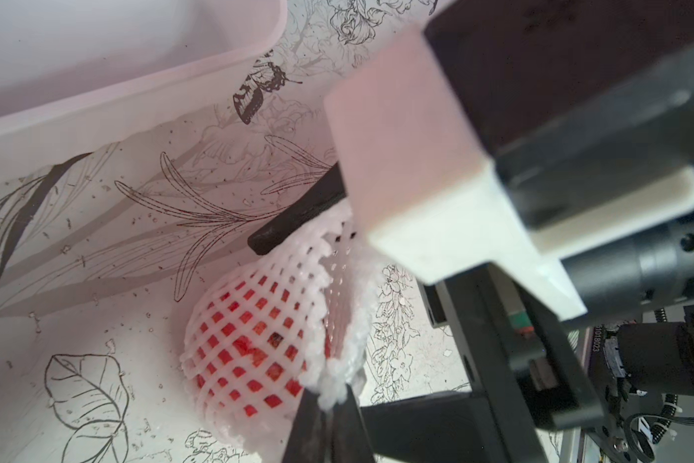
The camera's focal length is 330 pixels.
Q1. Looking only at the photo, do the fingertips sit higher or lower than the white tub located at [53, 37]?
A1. In the photo, the fingertips appear lower than the white tub located at [53, 37].

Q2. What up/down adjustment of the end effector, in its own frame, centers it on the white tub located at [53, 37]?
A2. You'd move 9 centimeters up.

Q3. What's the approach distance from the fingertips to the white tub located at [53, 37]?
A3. 15 centimeters forward.

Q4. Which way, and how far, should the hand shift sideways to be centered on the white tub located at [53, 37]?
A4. Should be 16 centimeters to the left.

